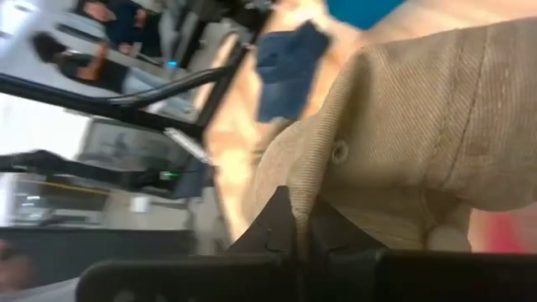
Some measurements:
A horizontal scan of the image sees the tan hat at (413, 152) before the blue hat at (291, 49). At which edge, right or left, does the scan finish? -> left
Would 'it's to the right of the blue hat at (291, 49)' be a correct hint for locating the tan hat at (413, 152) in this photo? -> yes
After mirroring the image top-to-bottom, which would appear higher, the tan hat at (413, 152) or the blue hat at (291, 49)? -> the tan hat
